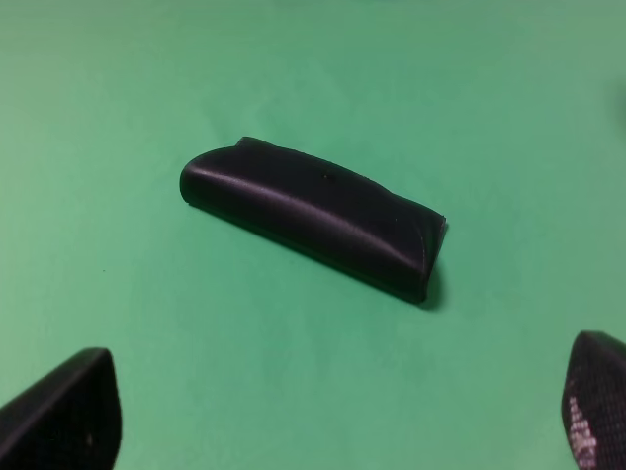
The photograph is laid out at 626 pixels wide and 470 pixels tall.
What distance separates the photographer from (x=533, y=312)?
365 mm

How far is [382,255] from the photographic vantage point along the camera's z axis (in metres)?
0.348

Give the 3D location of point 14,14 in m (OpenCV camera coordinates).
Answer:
(-0.245, -0.181, 0.496)

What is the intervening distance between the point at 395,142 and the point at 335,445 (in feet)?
0.716

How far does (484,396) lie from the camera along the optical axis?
33.5 cm

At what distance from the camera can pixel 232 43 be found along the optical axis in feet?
1.612

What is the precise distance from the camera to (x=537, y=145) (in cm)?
43.9

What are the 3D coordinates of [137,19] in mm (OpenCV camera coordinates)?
(-145, -178, 500)

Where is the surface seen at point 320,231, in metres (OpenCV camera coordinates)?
(0.005, -0.002, 0.360)

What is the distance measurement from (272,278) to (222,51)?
0.214 m

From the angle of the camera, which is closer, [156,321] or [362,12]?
[156,321]

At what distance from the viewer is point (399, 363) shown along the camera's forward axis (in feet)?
1.126

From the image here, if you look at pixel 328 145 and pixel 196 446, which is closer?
pixel 196 446

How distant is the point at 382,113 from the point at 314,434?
24.3 centimetres

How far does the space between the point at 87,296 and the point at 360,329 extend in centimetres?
16.2

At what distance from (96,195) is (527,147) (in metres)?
0.303

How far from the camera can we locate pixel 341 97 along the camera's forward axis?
461 millimetres

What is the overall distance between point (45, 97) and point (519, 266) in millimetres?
354

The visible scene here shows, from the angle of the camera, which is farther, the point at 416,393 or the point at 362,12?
the point at 362,12

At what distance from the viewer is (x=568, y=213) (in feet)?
1.335

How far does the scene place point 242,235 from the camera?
385 mm
